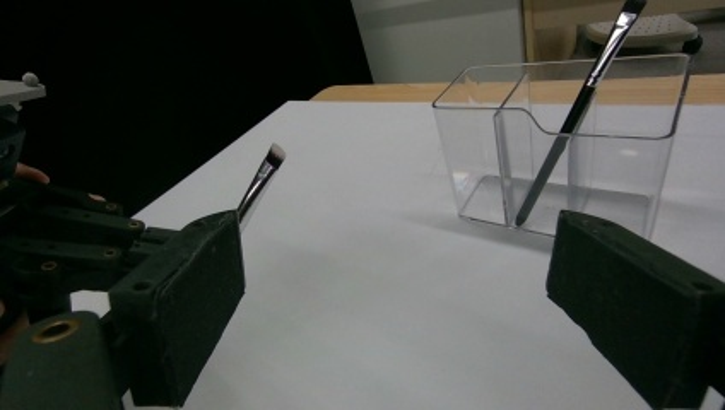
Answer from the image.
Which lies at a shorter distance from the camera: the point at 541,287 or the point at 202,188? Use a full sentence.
Weighing the point at 541,287 against the point at 202,188 for camera distance, the nearer is the point at 541,287.
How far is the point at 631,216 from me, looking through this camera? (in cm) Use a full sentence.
The range from the camera to the point at 631,216 is 21.1 cm.
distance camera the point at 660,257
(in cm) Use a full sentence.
The point at 660,257 sits 7.3 cm from the camera.
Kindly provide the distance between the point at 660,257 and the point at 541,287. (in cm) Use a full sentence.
The actual distance between the point at 660,257 and the point at 541,287 is close to 17.2 cm.
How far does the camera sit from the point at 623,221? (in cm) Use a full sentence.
The point at 623,221 is at a depth of 21.7 cm.
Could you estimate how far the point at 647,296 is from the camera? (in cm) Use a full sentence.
The distance from the camera to the point at 647,296 is 7.0 cm.
